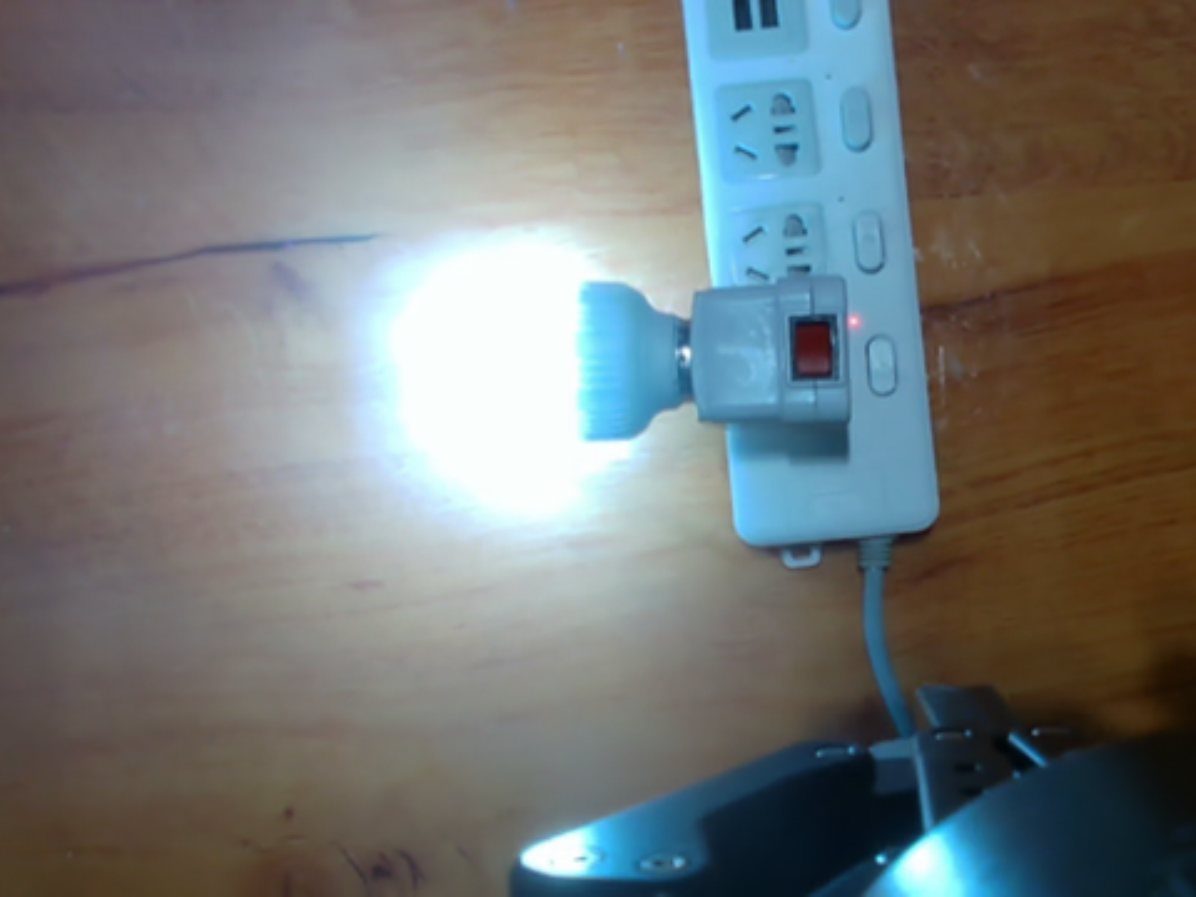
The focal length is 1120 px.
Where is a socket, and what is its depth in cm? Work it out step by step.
Location: (763, 110)
Opposite edges: (720, 134), (815, 126)
Apparent size = √((815 − 720)² + (134 − 126)²) = 95 px
Actual size ≈ 3.2 cm
Distance from the camera = focal length × actual size ÷ apparent size = 1120 × 3.2 ÷ 95 = 37.7 cm
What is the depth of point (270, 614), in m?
0.41
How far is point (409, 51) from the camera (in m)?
0.42
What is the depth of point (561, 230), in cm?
41.7
